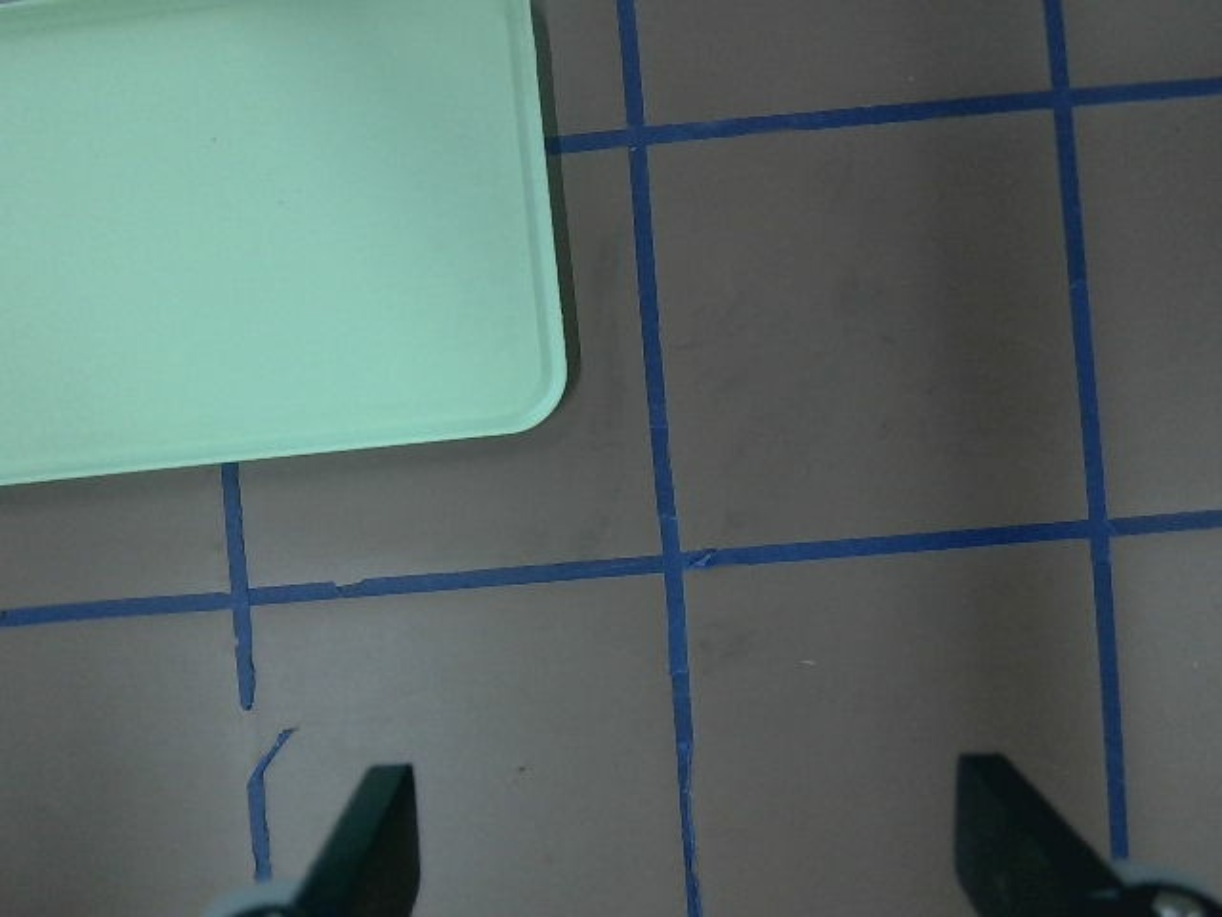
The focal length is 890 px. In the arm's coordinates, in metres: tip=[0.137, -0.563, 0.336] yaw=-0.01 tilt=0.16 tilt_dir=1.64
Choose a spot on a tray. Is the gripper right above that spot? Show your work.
Tray: at (277, 247)
Spot straight below the gripper: (651, 598)
Error right in the image: about -0.202 m
Error up in the image: about 0.200 m
Image right, in the arm's axes = (cos(yaw), sin(yaw)) = (cos(-0.01), sin(-0.01)) = (1.000, -0.010)
Image up, in the arm's axes = (-sin(yaw), cos(yaw)) = (0.010, 1.000)
Move = error right * image right + error up * image up = -0.202 * (1.000, -0.010) + 0.200 * (0.010, 1.000) = (-0.200, 0.202) m
New position = tip + move = (0.137, -0.563) + (-0.200, 0.202) = (-0.063, -0.361) m
Length of the move = sqrt((-0.200)^2 + 0.202^2) = 0.284 m
Lined up (within 0.02 m)? 0.284 >= 0.02, so no
